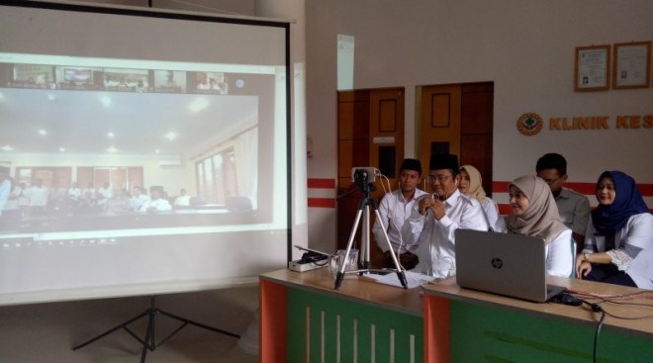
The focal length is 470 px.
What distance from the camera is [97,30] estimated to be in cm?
283

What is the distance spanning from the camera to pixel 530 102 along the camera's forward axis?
425cm

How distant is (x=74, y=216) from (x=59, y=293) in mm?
458

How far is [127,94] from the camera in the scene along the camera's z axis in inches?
115

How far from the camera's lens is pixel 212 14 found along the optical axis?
3092 mm

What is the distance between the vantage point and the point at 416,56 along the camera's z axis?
4812mm

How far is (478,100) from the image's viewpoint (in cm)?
459

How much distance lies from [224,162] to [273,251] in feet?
2.30

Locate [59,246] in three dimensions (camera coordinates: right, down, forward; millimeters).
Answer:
(-1588, 389, 2783)

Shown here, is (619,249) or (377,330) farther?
(619,249)

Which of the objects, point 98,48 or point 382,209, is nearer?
point 98,48

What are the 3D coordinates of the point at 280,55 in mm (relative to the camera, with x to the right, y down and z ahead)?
(-321, -878, 3264)

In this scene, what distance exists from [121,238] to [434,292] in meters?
1.99

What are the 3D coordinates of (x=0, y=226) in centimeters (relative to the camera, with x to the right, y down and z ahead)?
(-188, 26, 270)

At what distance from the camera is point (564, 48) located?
13.5ft

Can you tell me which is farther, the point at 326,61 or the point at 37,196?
the point at 326,61

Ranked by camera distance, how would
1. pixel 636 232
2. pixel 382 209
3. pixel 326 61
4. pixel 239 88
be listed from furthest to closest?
pixel 326 61, pixel 382 209, pixel 239 88, pixel 636 232

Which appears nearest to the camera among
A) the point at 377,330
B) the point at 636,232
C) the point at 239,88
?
the point at 377,330

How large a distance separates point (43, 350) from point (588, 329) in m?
3.58

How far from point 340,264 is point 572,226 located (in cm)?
176

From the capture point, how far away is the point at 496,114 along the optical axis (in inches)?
173

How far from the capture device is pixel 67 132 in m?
2.81

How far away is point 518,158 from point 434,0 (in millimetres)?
1792
